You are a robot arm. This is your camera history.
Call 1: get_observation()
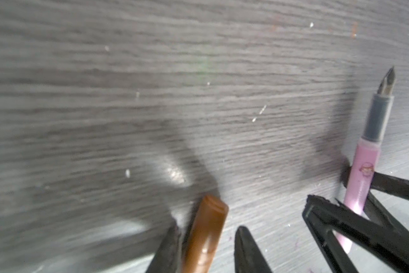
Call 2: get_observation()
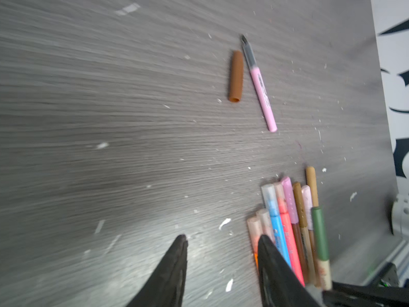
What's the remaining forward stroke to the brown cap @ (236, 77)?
6.1 inches
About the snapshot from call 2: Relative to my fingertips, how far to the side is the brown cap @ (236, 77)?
0.8 inches right
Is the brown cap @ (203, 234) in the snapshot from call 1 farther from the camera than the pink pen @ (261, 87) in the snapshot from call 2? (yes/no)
No
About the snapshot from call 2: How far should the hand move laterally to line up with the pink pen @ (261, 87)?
2.2 inches right
